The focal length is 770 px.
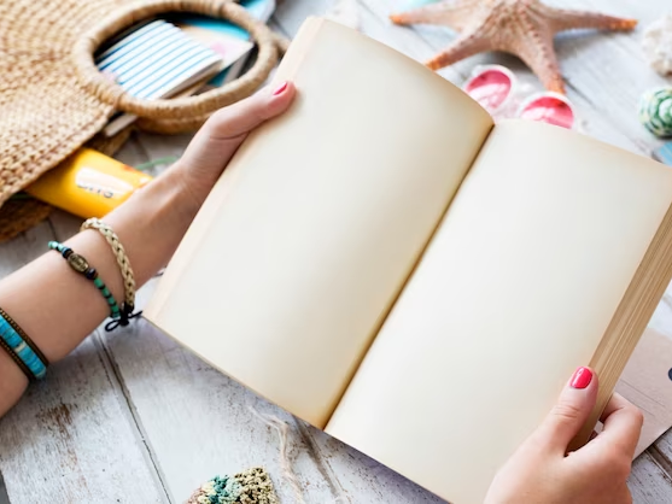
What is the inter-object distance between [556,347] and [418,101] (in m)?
0.22

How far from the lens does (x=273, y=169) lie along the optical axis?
0.63 metres

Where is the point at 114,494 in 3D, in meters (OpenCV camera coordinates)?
(-0.18, 0.19, 0.61)

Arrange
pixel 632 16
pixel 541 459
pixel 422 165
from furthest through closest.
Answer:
pixel 632 16
pixel 422 165
pixel 541 459

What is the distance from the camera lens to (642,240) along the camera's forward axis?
539 millimetres

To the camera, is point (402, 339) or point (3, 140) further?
point (3, 140)

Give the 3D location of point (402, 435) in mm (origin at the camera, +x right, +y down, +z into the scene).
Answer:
(48, 132, 551)

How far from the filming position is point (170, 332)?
62 centimetres

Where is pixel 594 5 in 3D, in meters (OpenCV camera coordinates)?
(0.32, -0.31, 0.96)

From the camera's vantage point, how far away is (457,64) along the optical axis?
0.93 meters

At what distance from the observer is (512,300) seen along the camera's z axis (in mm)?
553

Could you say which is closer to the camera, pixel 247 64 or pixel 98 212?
pixel 98 212

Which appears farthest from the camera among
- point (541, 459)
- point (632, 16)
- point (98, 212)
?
point (632, 16)

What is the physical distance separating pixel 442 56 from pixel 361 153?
1.04 feet

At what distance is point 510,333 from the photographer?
549mm

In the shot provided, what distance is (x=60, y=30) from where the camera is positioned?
0.92 meters

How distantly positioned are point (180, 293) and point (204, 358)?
0.19 feet

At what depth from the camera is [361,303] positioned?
59cm

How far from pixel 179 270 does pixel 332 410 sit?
0.56 feet

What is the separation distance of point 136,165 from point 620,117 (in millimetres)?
540

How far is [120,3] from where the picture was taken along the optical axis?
3.15 ft

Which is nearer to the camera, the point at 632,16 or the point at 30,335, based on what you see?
the point at 30,335

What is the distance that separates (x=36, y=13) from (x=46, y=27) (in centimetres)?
3
